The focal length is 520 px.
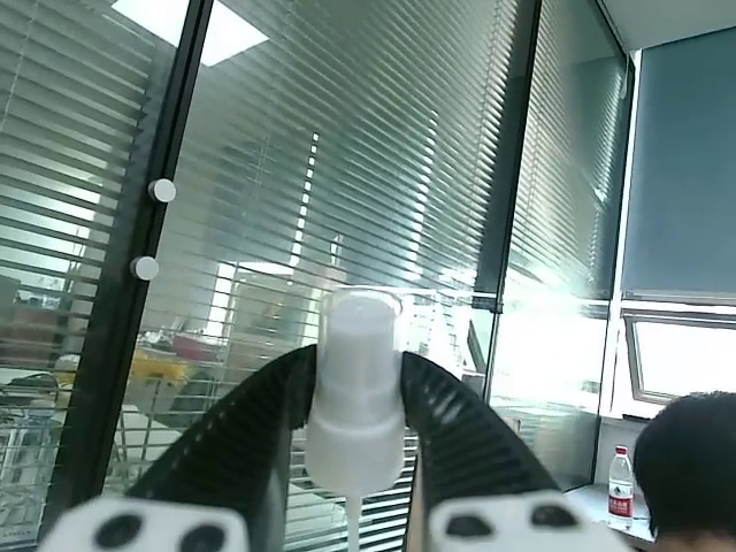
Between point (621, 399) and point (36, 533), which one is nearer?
point (36, 533)

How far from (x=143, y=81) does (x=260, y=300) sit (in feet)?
1.110

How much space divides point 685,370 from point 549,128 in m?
0.848

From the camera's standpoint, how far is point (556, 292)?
140.3 cm

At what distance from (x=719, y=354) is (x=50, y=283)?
5.464ft

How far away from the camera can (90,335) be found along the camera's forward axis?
63.2cm

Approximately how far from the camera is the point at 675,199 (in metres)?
1.641

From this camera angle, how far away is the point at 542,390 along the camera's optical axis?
4.416 ft

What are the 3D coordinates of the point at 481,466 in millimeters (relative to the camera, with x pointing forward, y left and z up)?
(88, -17, -32)

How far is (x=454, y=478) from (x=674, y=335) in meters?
1.766

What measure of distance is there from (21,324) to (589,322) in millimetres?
1407

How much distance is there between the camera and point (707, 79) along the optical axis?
163.3 cm

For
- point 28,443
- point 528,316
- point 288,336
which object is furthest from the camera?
point 528,316

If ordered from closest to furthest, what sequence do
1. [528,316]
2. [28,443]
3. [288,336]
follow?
[28,443] → [288,336] → [528,316]

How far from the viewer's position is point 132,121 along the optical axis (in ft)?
2.166

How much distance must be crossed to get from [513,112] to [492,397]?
68.8cm

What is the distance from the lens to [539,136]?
134.0 centimetres

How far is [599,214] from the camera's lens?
1593 mm

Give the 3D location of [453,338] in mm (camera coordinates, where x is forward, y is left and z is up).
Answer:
(1122, -162, -135)

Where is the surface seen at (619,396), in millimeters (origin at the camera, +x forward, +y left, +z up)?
(1646, -759, -378)

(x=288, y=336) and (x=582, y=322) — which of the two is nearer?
(x=288, y=336)

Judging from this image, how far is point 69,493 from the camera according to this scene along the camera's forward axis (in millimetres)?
616
